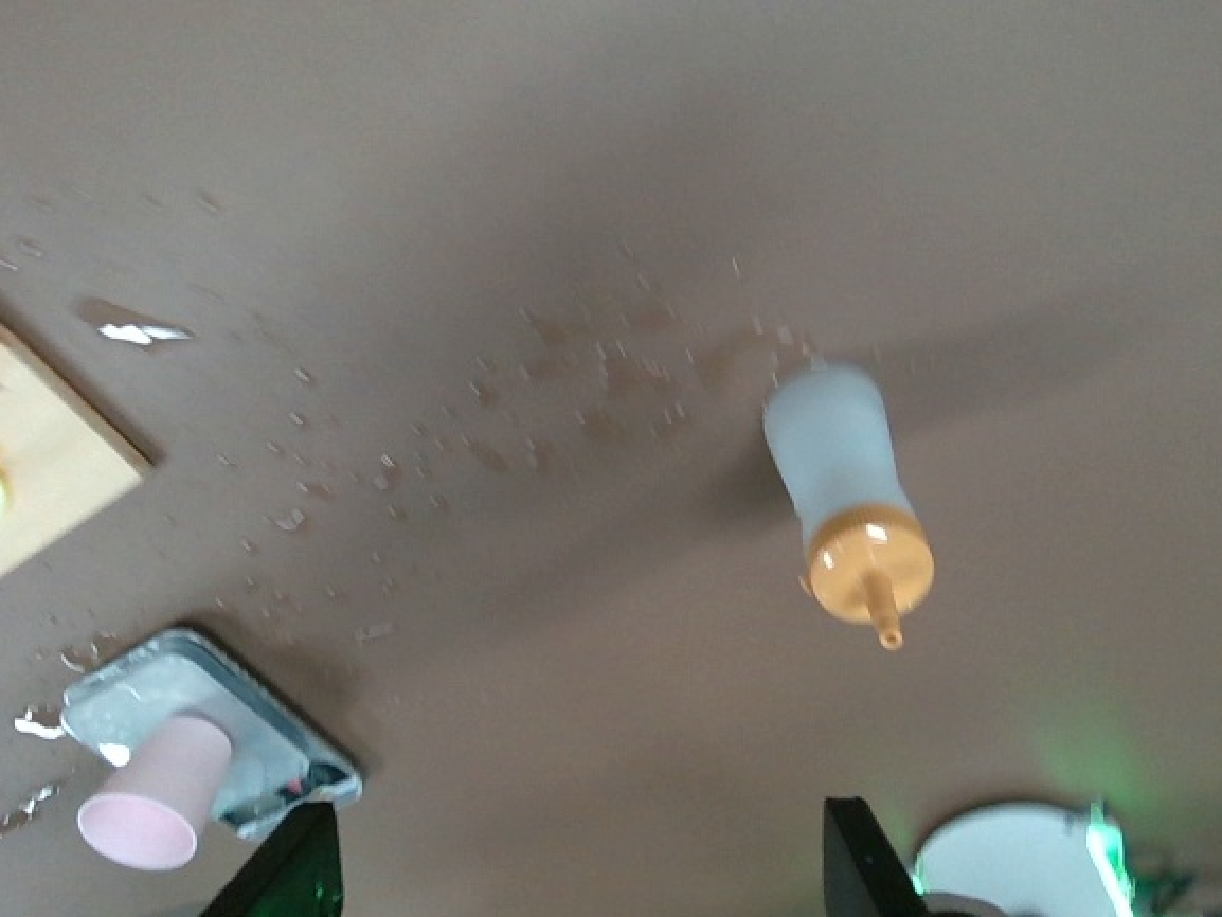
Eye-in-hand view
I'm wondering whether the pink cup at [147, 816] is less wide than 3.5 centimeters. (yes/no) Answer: No
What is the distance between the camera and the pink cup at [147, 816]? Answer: 0.545 meters
